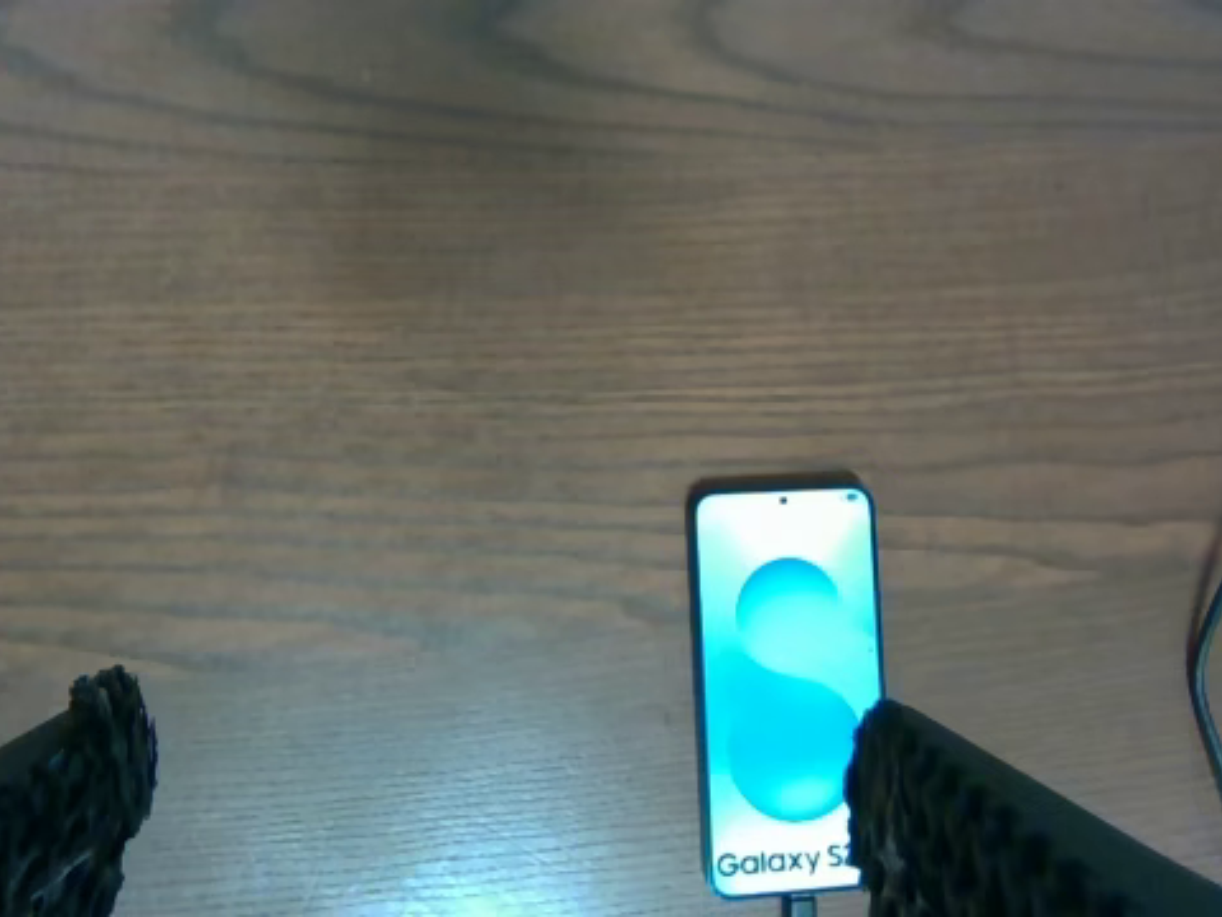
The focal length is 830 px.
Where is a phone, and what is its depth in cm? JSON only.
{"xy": [782, 531], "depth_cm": 32.5}
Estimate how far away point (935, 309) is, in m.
0.348
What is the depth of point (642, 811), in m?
0.321
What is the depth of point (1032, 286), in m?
0.354
